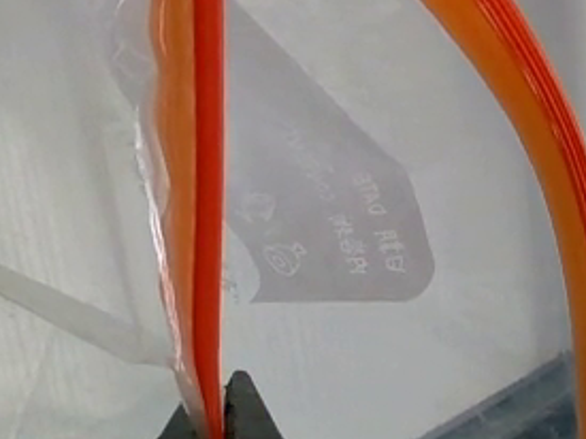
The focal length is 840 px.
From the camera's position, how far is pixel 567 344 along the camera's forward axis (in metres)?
0.566

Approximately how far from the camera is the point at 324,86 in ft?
1.322

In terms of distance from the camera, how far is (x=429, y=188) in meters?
0.458

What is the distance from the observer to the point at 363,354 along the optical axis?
0.440 m

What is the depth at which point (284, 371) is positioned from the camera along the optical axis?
406 mm

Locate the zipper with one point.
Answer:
[205,90]

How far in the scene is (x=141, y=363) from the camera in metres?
0.350

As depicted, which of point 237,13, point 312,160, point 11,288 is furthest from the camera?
point 312,160

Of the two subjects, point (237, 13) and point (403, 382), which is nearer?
point (237, 13)

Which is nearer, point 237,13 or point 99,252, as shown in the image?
point 99,252

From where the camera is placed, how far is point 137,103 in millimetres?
339

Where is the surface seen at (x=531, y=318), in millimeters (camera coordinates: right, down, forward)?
(151, 64, 537)

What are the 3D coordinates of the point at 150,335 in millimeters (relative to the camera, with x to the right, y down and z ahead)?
(-61, 50, 352)

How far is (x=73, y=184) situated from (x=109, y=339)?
0.066 m

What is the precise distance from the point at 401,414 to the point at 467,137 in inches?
6.24

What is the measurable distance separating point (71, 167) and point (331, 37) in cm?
14.6

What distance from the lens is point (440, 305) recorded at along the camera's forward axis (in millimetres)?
476

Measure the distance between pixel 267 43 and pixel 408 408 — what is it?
0.721 ft
